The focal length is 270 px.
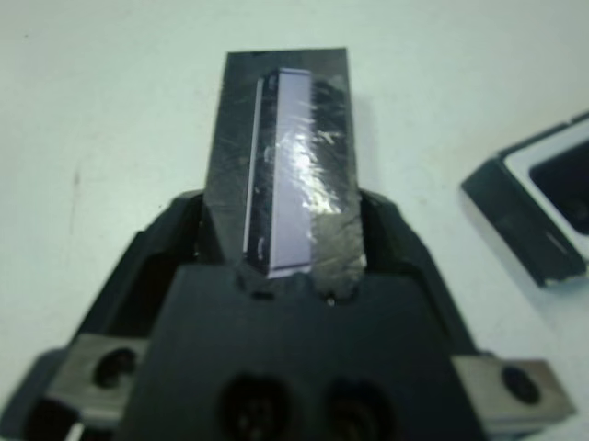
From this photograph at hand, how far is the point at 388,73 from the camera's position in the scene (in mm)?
143

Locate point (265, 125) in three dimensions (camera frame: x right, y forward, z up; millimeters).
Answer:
(-6, 104, 37)

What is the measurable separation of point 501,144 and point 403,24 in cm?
8.9

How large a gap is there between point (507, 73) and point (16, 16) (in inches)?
12.80

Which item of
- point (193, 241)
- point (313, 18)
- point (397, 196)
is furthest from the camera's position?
point (313, 18)

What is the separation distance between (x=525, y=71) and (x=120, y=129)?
0.214 meters

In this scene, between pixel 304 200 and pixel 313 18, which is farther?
pixel 313 18

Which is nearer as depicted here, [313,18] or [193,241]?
[193,241]

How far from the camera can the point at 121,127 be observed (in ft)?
0.460

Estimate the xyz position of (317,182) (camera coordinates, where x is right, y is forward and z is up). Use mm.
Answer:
(13, 95, 14)

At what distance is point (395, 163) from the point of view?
0.125 m

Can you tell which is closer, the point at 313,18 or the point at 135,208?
the point at 135,208

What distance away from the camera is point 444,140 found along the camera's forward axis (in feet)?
0.418

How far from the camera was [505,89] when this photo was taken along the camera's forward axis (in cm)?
13.5

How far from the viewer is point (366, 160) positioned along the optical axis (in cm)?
12.7

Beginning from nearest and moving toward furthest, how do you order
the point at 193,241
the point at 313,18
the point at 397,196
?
the point at 193,241 → the point at 397,196 → the point at 313,18

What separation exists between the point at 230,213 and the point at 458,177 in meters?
0.101

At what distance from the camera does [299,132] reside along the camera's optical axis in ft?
0.335

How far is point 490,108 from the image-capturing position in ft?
0.432

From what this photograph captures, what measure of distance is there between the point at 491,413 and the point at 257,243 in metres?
0.067

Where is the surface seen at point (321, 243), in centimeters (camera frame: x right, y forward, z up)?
(1.3, 8.7, -0.7)

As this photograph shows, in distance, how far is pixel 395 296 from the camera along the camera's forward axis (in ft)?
0.179

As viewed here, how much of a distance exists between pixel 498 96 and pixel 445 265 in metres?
0.095
